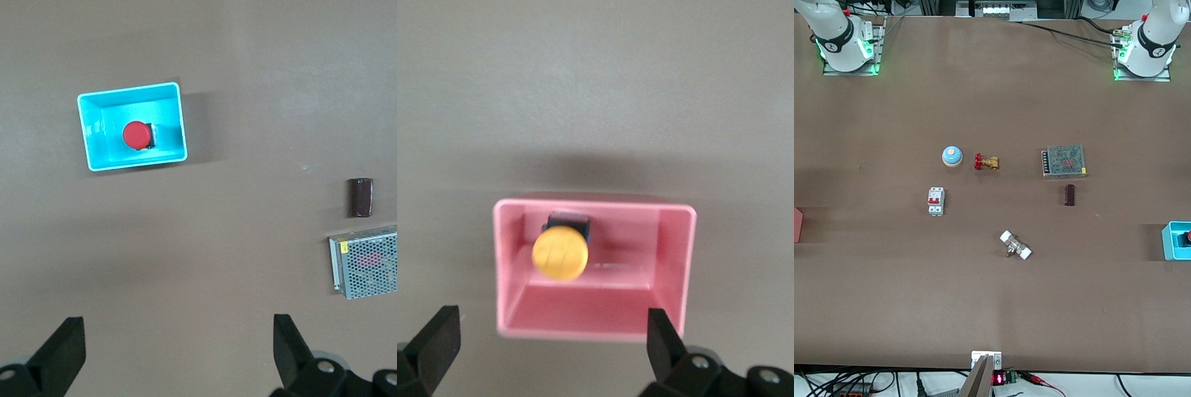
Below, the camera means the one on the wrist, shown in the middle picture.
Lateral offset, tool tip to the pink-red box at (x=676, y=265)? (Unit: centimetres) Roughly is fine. For the pink-red box at (x=676, y=265): 9 cm right.
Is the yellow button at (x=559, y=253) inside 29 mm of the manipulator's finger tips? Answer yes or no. No
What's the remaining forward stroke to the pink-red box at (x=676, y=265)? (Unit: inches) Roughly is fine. 4 in ahead.
